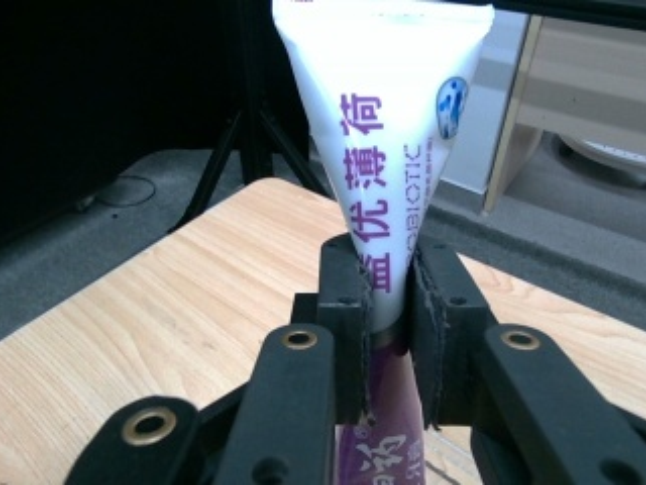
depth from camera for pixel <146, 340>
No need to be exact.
about 34 centimeters
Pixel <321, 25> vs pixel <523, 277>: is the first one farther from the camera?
no
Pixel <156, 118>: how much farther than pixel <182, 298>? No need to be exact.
about 109 centimeters
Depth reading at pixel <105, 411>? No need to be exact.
about 30 centimeters
